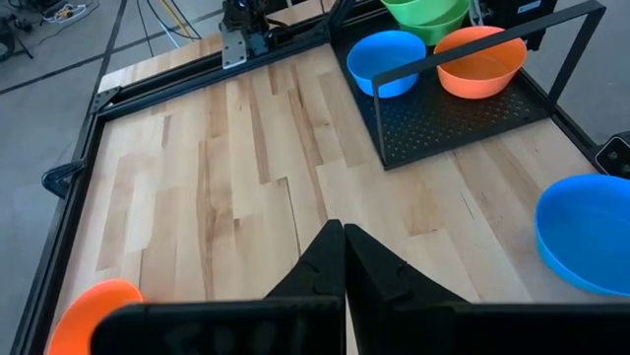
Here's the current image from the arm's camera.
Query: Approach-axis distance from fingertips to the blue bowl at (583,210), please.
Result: About 21.3 centimeters, forward only.
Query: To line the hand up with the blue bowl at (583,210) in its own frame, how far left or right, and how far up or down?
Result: It's 27.5 centimeters to the right and 9.1 centimeters down in the gripper's frame.
